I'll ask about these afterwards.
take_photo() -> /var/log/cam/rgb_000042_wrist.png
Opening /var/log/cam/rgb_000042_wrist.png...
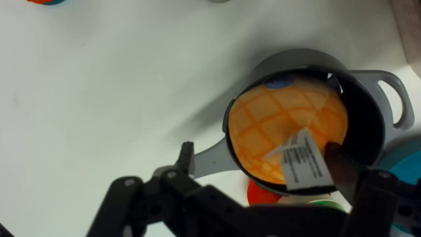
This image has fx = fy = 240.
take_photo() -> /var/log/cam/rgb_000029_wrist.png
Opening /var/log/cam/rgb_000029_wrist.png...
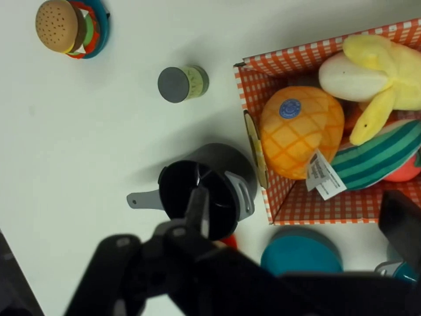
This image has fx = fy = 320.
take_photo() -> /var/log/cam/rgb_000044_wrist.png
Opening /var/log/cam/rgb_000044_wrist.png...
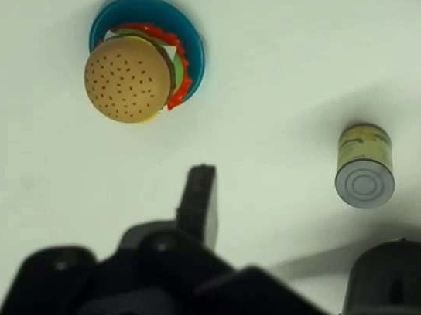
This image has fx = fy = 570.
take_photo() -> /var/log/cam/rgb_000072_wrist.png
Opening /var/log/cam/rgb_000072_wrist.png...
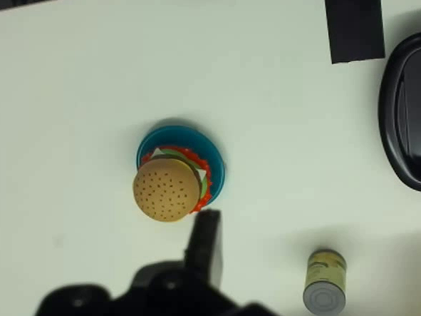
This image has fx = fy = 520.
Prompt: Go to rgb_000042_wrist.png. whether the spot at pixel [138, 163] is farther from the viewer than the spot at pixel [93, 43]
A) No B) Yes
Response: B) Yes

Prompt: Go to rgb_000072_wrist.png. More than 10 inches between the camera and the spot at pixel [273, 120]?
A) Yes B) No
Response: A) Yes

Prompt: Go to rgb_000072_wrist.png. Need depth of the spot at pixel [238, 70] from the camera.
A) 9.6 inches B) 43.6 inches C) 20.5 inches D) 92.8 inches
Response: C) 20.5 inches

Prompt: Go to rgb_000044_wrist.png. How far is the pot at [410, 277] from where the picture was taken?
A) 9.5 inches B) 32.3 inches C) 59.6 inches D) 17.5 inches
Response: D) 17.5 inches

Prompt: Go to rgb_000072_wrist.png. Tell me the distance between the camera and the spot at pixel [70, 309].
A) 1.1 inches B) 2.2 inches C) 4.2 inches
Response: C) 4.2 inches

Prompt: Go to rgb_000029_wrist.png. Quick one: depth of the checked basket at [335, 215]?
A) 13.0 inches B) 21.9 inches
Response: A) 13.0 inches

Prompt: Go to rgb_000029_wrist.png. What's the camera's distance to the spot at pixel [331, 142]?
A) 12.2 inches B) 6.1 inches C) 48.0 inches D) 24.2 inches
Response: A) 12.2 inches

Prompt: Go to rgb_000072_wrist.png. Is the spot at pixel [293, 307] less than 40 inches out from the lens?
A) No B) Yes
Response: B) Yes

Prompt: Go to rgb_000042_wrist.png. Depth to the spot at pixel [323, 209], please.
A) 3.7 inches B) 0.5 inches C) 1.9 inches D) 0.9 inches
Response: A) 3.7 inches

